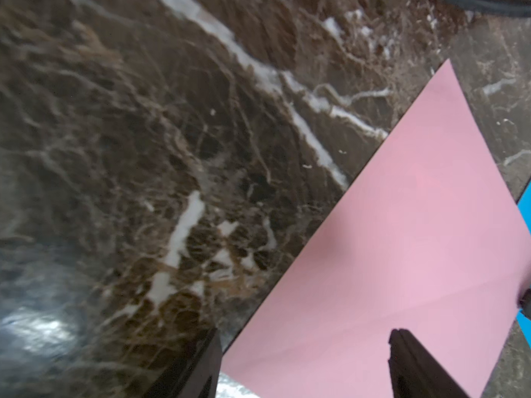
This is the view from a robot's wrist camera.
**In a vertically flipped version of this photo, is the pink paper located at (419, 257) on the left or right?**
Right

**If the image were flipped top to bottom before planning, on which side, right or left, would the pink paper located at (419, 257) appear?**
Right

